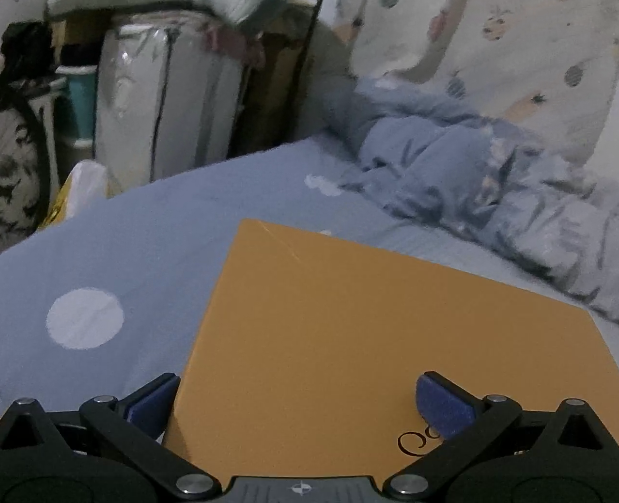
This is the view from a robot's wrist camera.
Q: Which one is less deep in the scene, the flat orange box lid at (370, 343) or the white circle at (85, 318)?
A: the flat orange box lid
Q: How far away does the blue bed sheet at (109, 261) sit from the point where this was shot (cm)?
A: 42.9 cm
Q: Does the gap between the lens and point (183, 10) exceed 35 cm?
A: yes
Q: I want the one farther from the camera, point (213, 248) or point (182, 360).
A: point (213, 248)
